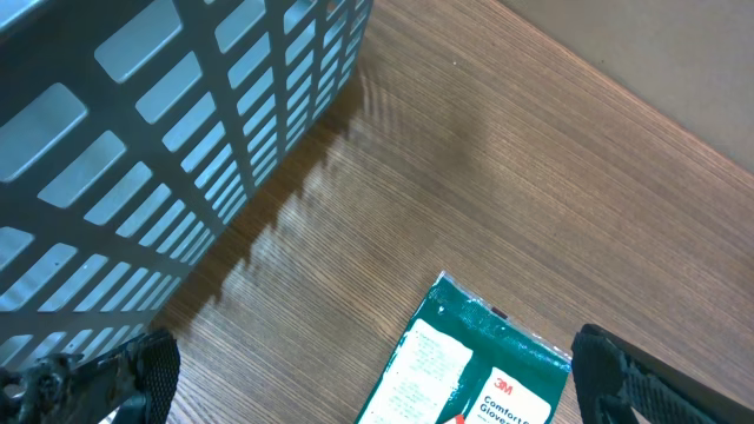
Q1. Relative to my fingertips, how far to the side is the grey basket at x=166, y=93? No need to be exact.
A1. Left 7 cm

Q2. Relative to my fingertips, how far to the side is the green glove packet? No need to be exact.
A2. Right 8 cm

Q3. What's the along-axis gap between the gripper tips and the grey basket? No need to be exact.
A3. 6 cm

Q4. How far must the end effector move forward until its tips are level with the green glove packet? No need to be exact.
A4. 14 cm

